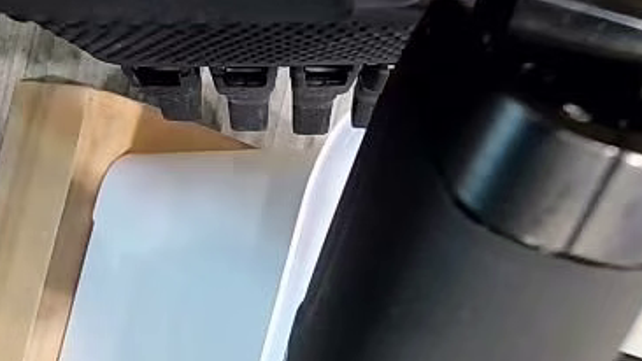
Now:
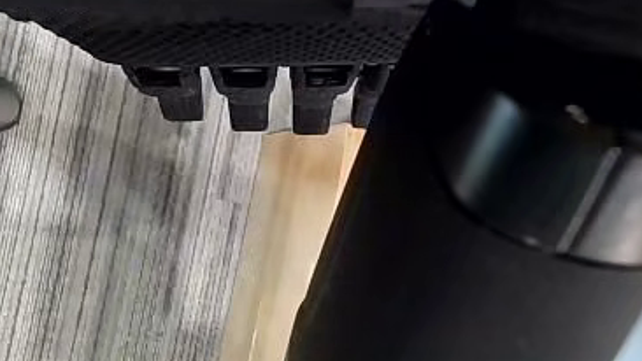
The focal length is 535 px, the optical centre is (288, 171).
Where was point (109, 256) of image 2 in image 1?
out of view
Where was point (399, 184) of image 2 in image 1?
on the gripper
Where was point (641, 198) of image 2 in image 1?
on the gripper
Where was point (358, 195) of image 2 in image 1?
on the gripper
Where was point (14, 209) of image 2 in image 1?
out of view
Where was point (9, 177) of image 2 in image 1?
out of view
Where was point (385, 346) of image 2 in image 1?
on the gripper
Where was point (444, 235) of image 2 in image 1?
on the gripper
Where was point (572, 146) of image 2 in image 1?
on the gripper
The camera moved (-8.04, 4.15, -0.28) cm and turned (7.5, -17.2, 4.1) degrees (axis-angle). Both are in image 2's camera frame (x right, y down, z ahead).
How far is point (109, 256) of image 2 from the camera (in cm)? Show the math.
Same point in image 1: out of view, so can't triangulate
Depth ≈ 57.7 cm
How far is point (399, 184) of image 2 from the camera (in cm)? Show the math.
Same point in image 1: it moves with the camera, so can't triangulate
Depth ≈ 7.5 cm
